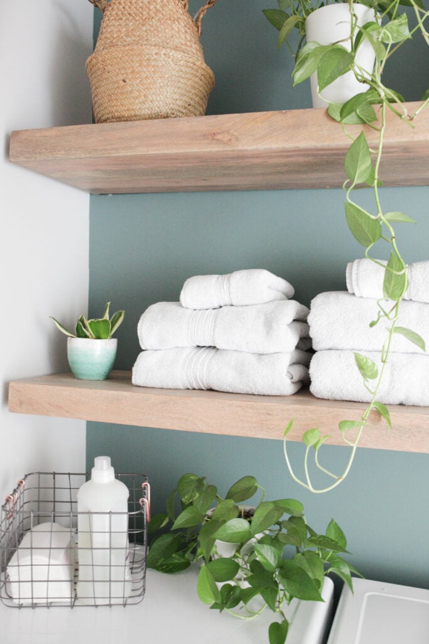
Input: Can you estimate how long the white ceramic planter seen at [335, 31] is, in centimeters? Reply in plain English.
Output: The length of the white ceramic planter seen at [335, 31] is about 16.9 centimeters.
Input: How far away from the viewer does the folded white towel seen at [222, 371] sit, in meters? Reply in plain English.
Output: In this image, the depth of the folded white towel seen at [222, 371] is roughly 1.625 meters.
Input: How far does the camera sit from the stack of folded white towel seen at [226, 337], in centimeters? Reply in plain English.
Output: From the viewpoint of this photo, the stack of folded white towel seen at [226, 337] is 164.2 centimeters away.
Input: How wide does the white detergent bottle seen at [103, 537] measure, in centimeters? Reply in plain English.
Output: For the white detergent bottle seen at [103, 537], the width is 9.1 centimeters.
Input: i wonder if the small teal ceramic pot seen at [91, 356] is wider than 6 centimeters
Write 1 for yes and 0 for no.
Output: 1
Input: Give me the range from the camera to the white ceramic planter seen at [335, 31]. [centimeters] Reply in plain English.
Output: In this image, the depth of the white ceramic planter seen at [335, 31] is roughly 156.1 centimeters.
